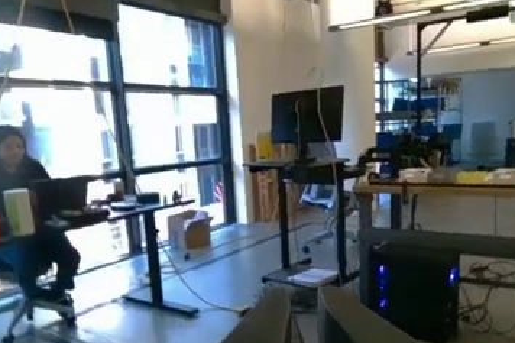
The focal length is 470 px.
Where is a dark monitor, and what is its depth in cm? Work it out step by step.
Location: (308, 106)
Opposite edges: (272, 121), (342, 121)
Apparent size = 342 - 272 = 70 px
Physical size ≈ 49.8 cm
Distance from the camera = focal length * physical size / apparent size = 470 * 49.8 / 70 = 334.4 cm
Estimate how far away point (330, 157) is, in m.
3.251
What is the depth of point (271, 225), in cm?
561.0
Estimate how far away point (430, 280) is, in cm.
258.5
